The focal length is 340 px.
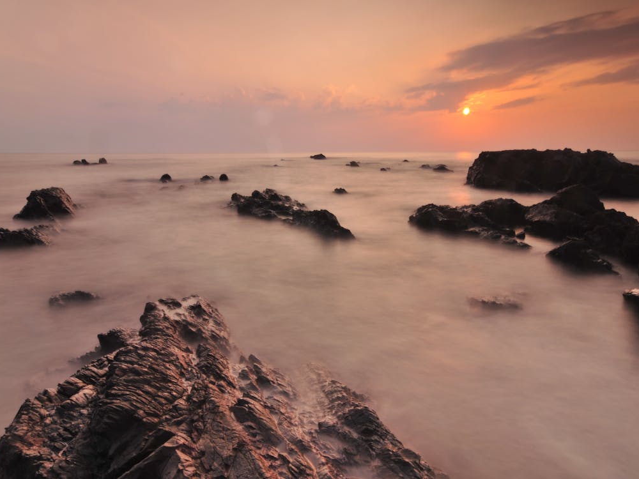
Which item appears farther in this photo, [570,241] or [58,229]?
[58,229]

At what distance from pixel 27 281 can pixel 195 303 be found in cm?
641

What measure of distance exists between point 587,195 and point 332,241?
12156 mm

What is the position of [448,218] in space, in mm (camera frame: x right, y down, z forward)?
(6261, -1036, 16438)

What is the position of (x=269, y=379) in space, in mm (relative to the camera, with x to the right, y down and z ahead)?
(-706, 2021, 4997)

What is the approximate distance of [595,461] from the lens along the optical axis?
13.7 feet

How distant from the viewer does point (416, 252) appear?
13651 mm

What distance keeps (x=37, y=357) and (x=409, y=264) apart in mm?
10264

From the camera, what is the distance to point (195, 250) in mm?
13462

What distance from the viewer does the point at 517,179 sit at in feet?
103

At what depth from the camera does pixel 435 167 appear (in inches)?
2334

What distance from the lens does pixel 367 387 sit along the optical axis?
221 inches

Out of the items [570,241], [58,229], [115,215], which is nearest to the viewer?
[570,241]

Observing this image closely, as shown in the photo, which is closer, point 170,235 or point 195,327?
point 195,327

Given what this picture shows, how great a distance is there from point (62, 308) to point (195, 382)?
5926 millimetres

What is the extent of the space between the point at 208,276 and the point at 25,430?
7.36 meters

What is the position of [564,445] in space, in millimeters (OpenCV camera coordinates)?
(3238, 2721, 4405)

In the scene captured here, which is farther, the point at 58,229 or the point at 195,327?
the point at 58,229

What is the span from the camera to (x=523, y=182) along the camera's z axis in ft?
98.1

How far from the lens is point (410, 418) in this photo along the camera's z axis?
4.92 meters

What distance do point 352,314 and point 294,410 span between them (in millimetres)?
3859

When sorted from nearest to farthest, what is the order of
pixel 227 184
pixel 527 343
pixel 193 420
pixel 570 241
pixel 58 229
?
pixel 193 420, pixel 527 343, pixel 570 241, pixel 58 229, pixel 227 184

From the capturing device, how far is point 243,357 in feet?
19.0
